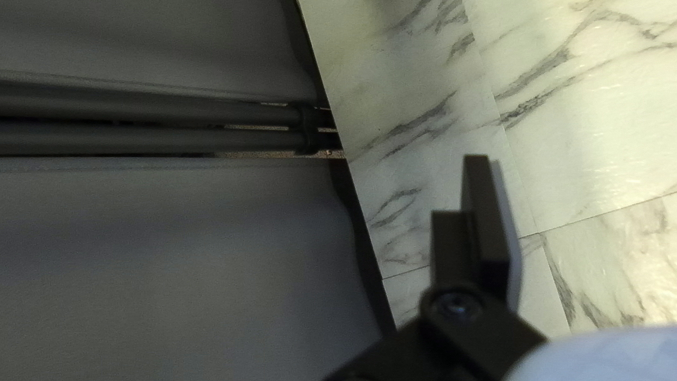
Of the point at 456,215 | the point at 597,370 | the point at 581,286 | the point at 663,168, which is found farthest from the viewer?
the point at 581,286

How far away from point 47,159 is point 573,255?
37.7 cm

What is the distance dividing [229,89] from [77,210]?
17.9cm

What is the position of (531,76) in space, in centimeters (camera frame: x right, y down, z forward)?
(15.7, -9.3, 51.0)

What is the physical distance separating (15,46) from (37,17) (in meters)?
0.031

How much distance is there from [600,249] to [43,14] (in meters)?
0.423

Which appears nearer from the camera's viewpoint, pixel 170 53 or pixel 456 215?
pixel 456 215

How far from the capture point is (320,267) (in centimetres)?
57.4

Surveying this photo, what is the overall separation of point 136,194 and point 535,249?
306 mm

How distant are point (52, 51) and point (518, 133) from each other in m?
0.340

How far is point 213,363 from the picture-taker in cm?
44.9

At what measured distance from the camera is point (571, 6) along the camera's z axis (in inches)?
19.28

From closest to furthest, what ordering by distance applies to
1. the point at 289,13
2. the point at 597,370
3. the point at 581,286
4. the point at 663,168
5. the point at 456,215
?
the point at 597,370
the point at 456,215
the point at 663,168
the point at 581,286
the point at 289,13

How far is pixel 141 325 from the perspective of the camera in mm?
416

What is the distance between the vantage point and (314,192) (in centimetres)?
60.3

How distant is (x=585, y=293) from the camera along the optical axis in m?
0.496

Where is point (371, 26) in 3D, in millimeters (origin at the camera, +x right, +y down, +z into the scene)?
(30, -149, 588)

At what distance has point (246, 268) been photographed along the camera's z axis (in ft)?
1.649

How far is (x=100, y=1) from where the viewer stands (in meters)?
0.469

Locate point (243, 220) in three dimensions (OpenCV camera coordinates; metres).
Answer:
(-0.073, 0.023, 0.516)

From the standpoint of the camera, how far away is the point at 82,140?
0.422m

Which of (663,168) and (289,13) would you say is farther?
(289,13)
